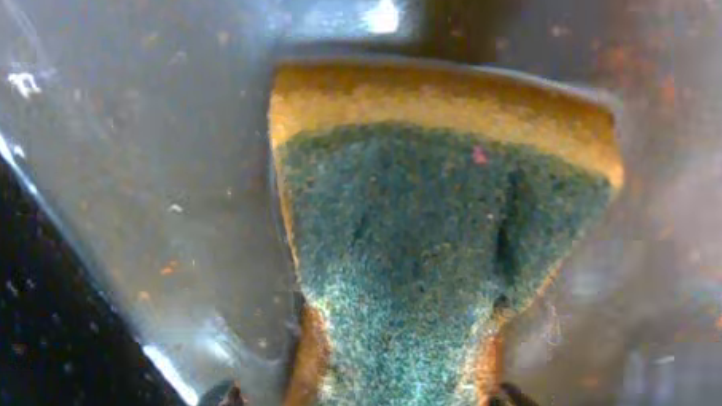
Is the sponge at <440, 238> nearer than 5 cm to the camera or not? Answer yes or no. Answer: No
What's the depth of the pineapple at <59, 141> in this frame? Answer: I can't tell, because I don't see any pineapple.
